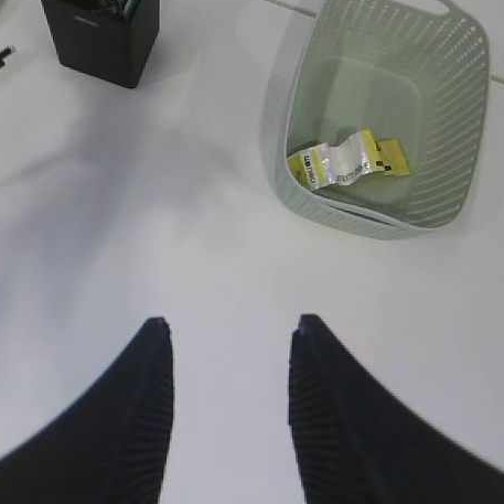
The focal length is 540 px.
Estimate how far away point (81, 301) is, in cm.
45.2
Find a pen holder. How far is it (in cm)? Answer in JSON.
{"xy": [102, 45], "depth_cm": 45.0}
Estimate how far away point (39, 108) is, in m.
0.493
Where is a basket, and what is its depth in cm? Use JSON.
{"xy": [395, 68], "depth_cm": 54.0}
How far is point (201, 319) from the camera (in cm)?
45.9
